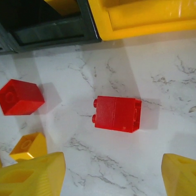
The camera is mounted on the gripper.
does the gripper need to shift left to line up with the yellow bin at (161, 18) No
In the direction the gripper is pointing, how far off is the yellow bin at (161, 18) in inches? 3.3
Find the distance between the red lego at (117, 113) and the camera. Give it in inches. 5.9
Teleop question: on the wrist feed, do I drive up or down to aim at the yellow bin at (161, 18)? up
